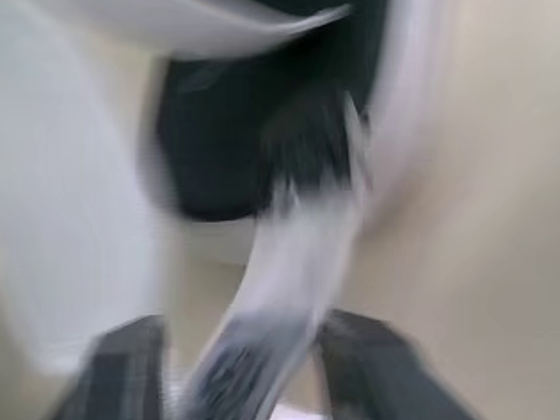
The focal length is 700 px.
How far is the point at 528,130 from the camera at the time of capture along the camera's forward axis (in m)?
0.165

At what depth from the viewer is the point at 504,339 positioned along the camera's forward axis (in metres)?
0.144

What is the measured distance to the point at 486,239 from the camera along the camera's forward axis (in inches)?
6.20

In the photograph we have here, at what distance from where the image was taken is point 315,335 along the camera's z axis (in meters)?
0.093

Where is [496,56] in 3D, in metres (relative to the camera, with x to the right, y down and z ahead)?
(0.052, -0.037, 0.179)

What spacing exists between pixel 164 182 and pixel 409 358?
107mm

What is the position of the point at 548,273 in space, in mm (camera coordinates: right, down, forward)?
(55, 13, 147)

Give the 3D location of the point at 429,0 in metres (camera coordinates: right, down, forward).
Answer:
(0.037, -0.052, 0.183)

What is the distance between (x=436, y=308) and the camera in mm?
155

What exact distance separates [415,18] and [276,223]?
93mm

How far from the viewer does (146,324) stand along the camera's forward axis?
0.303 ft

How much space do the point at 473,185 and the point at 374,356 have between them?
0.090m

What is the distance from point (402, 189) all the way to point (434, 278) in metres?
0.025

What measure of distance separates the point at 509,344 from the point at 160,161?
97 millimetres

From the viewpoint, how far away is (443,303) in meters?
0.155

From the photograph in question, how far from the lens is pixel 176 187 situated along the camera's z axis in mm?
174

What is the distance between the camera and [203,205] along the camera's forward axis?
0.167m
